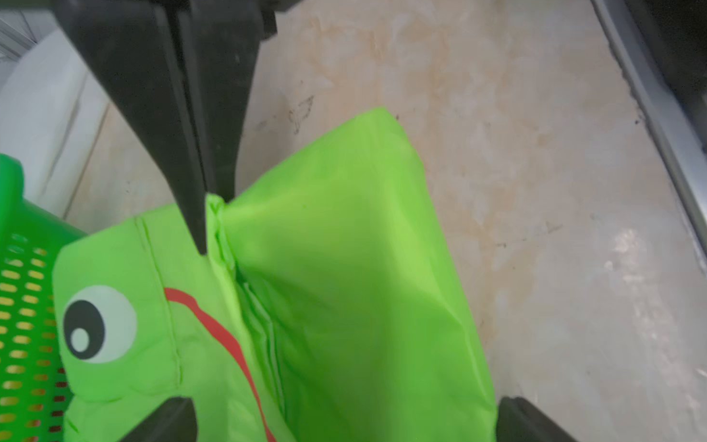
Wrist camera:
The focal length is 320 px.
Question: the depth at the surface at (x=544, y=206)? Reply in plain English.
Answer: The surface at (x=544, y=206) sits 15.7 centimetres from the camera.

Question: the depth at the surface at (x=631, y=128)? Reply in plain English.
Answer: The surface at (x=631, y=128) sits 15.6 centimetres from the camera.

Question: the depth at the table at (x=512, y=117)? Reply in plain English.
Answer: The table at (x=512, y=117) sits 17.6 centimetres from the camera.

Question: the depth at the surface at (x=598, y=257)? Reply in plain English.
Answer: The surface at (x=598, y=257) sits 14.4 centimetres from the camera.

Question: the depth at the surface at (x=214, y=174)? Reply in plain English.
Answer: The surface at (x=214, y=174) sits 10.7 centimetres from the camera.

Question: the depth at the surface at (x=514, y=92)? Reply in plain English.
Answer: The surface at (x=514, y=92) sits 18.1 centimetres from the camera.

